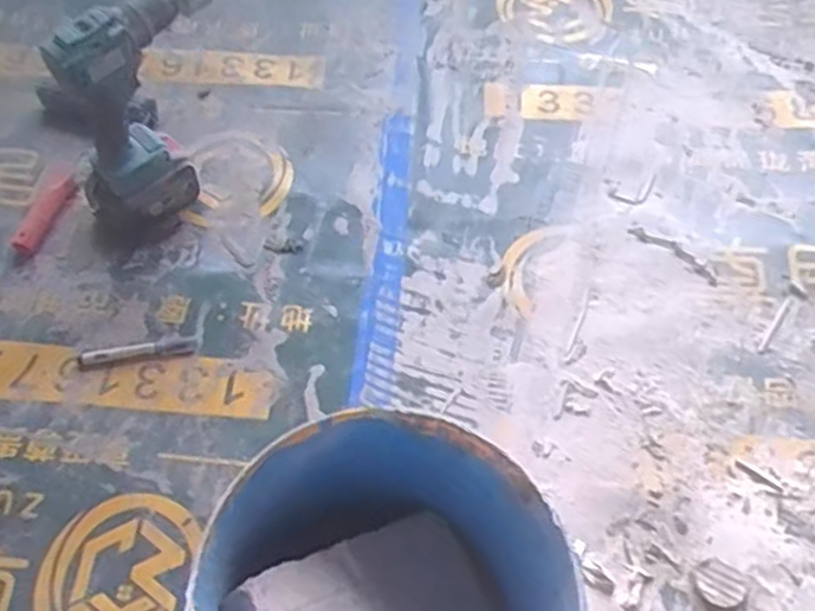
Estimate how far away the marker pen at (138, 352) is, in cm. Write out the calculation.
Edge pixels: (77, 358), (198, 343)
Physical span across the line of sight ≈ 13.5 cm
Apparent span = √((198 - 77)² + (358 - 343)²) = 122 px
Focal length ≈ 750 px
Depth = focal length × physical span / apparent span = 750 × 13.5 / 122 = 83.0 cm
